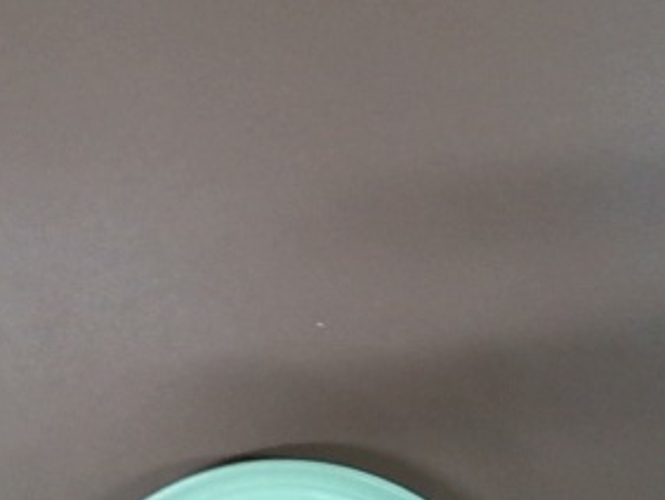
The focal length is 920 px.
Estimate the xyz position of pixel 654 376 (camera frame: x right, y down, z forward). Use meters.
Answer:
(0.126, 0.050, 0.381)

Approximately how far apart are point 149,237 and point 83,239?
28 millimetres

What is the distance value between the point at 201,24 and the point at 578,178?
0.539ft

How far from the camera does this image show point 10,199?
1.225 feet

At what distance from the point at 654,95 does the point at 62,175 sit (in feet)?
0.790

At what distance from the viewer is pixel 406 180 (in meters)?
0.379

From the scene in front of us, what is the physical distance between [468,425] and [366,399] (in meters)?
0.042

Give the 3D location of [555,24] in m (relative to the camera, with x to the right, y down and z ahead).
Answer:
(0.087, -0.090, 0.381)

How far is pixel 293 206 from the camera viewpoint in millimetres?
377

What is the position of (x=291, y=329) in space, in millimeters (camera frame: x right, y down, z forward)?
(-18, 32, 377)

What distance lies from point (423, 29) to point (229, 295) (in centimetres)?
13.3

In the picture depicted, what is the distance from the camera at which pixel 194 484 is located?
1.152 ft

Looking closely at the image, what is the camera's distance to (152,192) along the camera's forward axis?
0.375 m

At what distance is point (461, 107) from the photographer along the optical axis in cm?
38.0

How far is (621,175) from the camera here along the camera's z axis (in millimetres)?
381

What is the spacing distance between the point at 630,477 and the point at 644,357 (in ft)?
0.159

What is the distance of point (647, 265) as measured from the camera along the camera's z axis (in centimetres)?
38.2

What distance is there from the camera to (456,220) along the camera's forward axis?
379 mm
